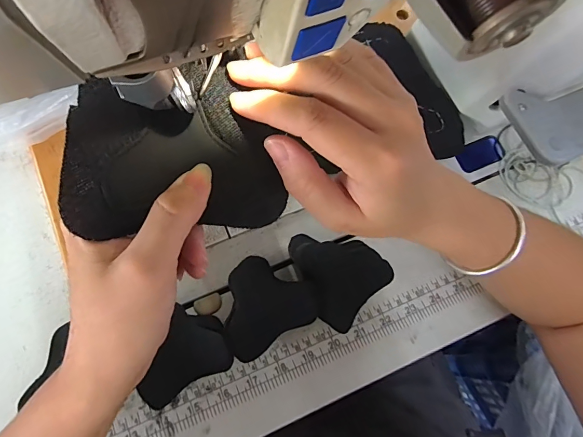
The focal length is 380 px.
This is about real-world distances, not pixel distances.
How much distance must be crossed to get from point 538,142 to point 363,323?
20.7cm

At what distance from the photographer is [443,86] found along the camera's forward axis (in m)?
0.39

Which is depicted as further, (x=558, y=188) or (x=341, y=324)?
(x=558, y=188)

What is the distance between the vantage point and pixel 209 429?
1.037 feet

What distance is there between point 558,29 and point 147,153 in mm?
291

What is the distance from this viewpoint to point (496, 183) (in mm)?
415

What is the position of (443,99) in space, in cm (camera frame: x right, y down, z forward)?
(15.0, -12.0, 39.0)

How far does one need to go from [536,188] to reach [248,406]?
1.166ft

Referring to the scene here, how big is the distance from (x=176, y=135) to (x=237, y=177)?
1.43 inches

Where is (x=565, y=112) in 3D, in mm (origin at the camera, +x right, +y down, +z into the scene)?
(221, -88, 327)

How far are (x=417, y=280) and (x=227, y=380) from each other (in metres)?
0.19

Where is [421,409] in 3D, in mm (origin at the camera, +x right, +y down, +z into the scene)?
(152, 226, 490)

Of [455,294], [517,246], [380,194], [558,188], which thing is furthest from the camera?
[558,188]

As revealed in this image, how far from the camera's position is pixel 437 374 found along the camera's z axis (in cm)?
53.1

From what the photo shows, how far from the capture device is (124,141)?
0.17 metres

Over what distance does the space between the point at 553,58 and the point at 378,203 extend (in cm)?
22.2

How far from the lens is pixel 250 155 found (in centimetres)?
18.9

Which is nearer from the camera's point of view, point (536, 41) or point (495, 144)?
point (536, 41)

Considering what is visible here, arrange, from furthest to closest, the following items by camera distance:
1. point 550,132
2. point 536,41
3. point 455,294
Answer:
point 455,294 → point 550,132 → point 536,41

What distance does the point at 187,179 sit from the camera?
17.6 cm

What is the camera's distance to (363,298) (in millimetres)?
330

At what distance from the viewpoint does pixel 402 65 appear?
0.39 meters

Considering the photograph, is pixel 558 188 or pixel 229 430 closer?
pixel 229 430
